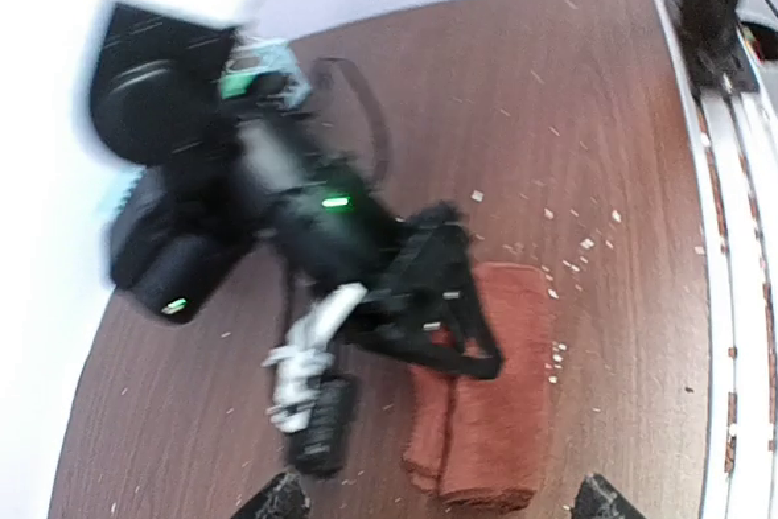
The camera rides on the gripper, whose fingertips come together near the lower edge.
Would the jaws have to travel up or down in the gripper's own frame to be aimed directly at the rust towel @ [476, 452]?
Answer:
Down.
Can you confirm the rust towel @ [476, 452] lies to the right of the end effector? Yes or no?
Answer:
Yes.
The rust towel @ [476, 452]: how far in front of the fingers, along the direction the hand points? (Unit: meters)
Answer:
~0.109m.
